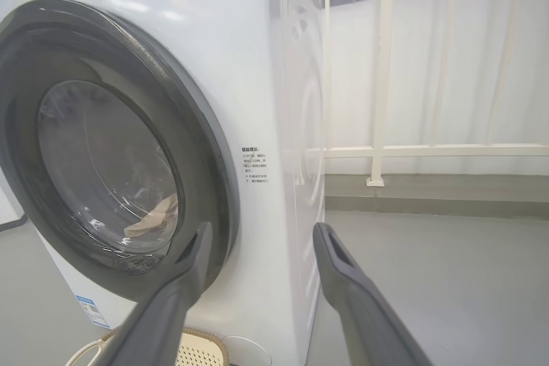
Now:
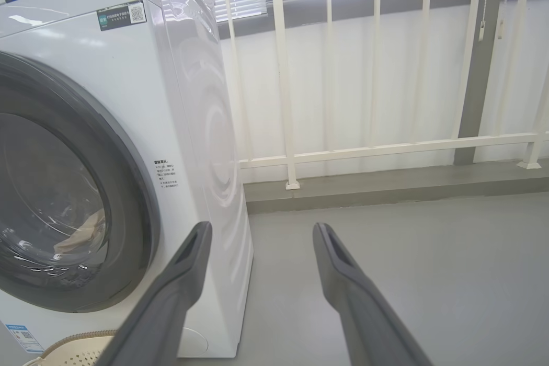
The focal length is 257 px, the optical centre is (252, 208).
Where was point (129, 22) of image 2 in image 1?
out of view
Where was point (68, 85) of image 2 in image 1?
[151, 46]
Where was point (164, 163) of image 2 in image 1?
[254, 151]
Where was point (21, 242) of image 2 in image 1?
[93, 221]
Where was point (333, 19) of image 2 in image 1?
out of view
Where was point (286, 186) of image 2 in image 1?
[368, 182]
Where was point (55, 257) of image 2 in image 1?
[124, 241]
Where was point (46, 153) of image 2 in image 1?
[124, 130]
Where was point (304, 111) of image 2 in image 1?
[401, 95]
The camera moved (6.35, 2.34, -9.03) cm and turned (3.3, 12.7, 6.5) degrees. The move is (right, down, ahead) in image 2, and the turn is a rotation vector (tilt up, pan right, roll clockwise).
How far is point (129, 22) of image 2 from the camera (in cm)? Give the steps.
In image 1: out of view, so can't triangulate
Depth ≈ 31.9 cm
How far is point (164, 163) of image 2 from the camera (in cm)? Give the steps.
In image 1: (254, 151)
Lens distortion: small
Corrected for the turn = (254, 151) rotated by (-3.3, -12.7, -6.5) degrees = (191, 169)
Shift in x = 191 - 164 = 27 px
Pixels from centre = 191 - 252 = -61 px
Depth = (focal length * move right - pixels from centre * move ahead) / shift = (257 * 6.35 - (-61) * (-9.03)) / 27 = (1631.95 - 550.83) / 27 = 1081.12 / 27 = 40.0 cm
